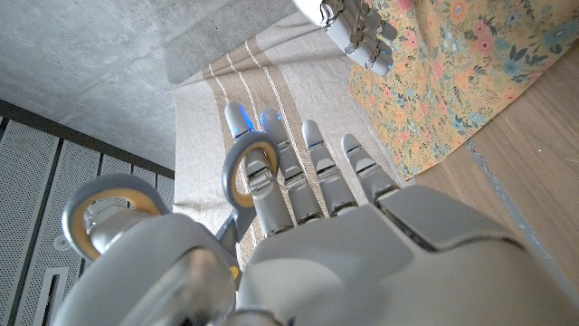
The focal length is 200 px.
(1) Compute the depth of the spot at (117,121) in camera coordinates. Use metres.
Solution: 1.214
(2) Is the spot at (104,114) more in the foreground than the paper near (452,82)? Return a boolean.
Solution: false
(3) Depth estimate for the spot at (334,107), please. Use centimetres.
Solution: 70.9
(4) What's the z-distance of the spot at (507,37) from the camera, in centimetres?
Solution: 17.6
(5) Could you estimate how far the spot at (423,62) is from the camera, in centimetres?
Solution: 32.5
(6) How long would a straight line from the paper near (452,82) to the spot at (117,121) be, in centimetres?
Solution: 156.2
